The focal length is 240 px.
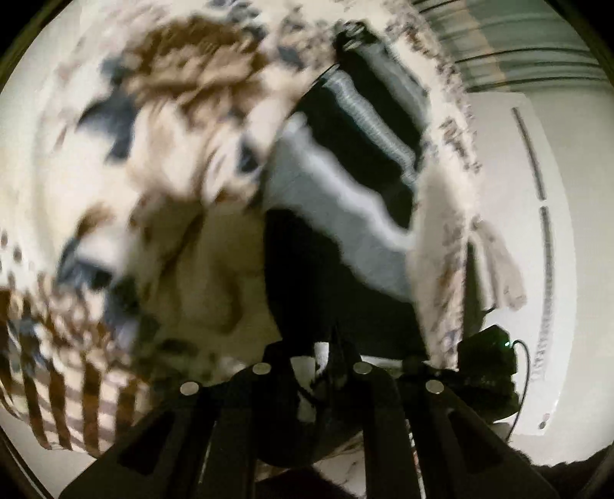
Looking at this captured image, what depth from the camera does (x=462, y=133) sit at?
60.9cm

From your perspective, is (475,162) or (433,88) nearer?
(433,88)

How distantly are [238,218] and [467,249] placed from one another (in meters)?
0.69

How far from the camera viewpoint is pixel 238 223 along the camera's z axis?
17.1 centimetres

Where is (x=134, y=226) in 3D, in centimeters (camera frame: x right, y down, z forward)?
(-11.3, -2.2, 11.8)

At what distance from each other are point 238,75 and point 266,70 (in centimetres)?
3.4

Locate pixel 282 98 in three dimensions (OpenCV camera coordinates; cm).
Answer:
(-2.8, -15.6, 18.7)

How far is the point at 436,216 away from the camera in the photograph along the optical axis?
1.445 ft

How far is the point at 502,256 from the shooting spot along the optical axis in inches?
22.55

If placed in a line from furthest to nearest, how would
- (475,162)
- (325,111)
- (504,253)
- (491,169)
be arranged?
(491,169) > (475,162) > (504,253) > (325,111)

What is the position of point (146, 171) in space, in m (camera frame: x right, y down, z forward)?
(-0.109, -0.059, 0.119)

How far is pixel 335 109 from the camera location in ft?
0.70

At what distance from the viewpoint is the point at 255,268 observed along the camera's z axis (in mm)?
181

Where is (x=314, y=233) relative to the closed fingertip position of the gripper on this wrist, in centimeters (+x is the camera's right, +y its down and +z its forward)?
(0.3, -5.9, 7.7)

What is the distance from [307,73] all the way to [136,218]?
0.23 metres

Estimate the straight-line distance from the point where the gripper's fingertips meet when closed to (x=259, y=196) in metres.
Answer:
0.11

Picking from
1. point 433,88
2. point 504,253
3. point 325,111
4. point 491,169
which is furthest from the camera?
point 491,169

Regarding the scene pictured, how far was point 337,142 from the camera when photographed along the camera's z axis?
22.1cm

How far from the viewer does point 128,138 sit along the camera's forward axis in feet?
0.34

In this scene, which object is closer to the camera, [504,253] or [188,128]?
[188,128]

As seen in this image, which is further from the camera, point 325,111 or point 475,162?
point 475,162

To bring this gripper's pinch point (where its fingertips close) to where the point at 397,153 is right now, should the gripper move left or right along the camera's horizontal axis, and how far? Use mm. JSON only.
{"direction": "right", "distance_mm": 116}

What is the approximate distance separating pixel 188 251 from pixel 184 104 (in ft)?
0.36

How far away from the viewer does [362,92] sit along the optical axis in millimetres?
229

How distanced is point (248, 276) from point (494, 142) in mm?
1338

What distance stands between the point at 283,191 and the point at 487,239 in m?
0.71

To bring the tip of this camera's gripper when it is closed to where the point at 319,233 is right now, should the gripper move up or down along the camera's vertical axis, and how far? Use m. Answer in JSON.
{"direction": "up", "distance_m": 0.059}
